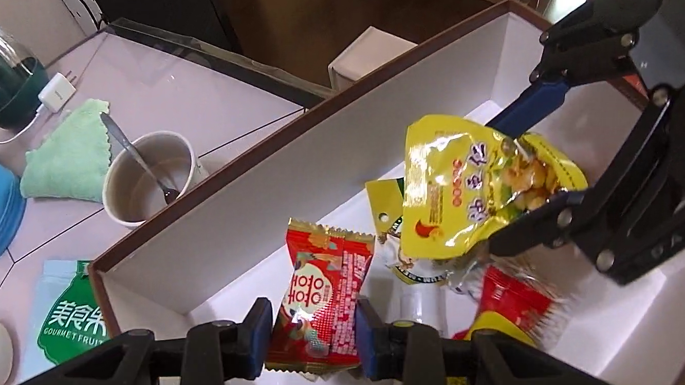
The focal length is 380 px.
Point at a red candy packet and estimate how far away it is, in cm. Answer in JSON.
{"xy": [314, 333], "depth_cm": 14.4}
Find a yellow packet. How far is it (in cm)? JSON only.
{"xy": [468, 178], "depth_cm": 18.9}
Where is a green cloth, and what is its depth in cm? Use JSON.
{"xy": [68, 166], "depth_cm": 35.6}
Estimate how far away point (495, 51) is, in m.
0.264
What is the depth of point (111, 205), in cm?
27.4
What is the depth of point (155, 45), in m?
0.477
